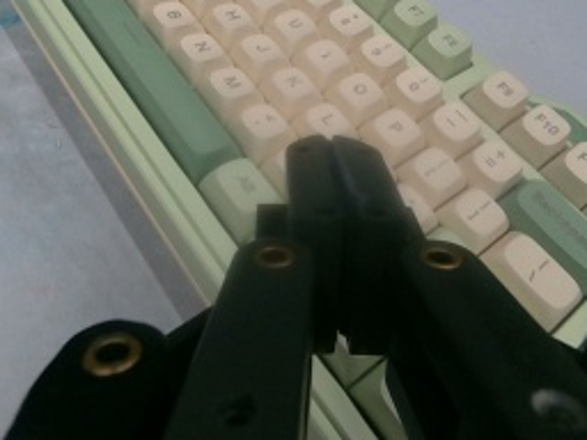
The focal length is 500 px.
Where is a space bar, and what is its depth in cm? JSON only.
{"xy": [198, 143], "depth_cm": 15.0}
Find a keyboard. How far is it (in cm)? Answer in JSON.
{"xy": [237, 40], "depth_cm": 18.1}
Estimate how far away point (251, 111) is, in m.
0.160
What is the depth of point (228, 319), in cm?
6.1
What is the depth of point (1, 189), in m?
0.158
